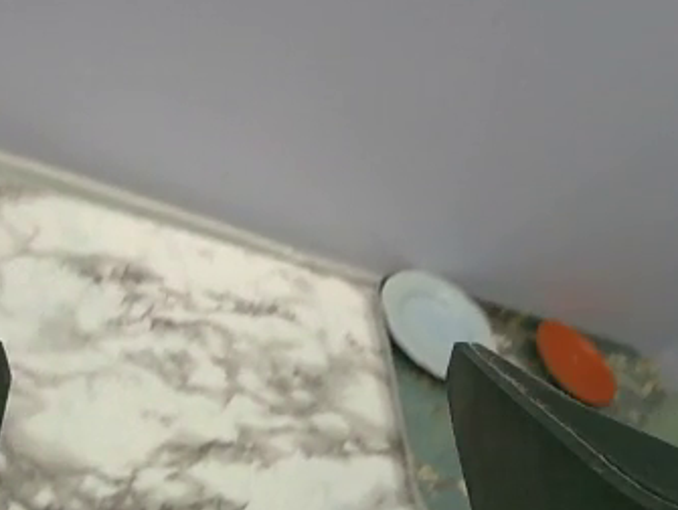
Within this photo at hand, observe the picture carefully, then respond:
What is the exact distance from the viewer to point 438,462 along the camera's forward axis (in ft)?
2.568

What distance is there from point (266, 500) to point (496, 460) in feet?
1.844

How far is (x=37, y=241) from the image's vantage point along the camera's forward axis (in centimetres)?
69.0

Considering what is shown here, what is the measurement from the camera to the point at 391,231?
882 millimetres

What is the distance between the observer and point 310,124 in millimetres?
759

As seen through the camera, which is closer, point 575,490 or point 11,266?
point 575,490

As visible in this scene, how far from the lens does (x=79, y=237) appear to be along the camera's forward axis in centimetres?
72.0

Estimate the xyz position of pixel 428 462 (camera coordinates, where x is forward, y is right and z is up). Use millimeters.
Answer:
(776, 84, -201)

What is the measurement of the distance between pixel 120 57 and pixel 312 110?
0.183m

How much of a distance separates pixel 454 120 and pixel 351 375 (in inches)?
10.62

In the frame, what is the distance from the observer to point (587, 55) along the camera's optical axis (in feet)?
2.439

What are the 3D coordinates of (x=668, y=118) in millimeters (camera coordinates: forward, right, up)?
(813, 322, 134)

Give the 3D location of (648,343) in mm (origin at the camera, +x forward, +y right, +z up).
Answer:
(1109, 414, -119)

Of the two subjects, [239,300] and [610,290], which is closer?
[239,300]

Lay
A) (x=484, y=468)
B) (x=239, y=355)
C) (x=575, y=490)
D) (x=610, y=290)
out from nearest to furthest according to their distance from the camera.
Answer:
(x=575, y=490), (x=484, y=468), (x=239, y=355), (x=610, y=290)

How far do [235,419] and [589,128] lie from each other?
0.447 metres

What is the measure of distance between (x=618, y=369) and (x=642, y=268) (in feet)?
0.494

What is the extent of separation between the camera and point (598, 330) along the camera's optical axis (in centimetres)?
107.4

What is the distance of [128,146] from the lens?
0.747m

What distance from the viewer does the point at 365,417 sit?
77.4 centimetres

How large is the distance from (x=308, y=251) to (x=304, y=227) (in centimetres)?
3.6

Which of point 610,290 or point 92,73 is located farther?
point 610,290

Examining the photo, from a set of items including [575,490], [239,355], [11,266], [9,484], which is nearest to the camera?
[575,490]
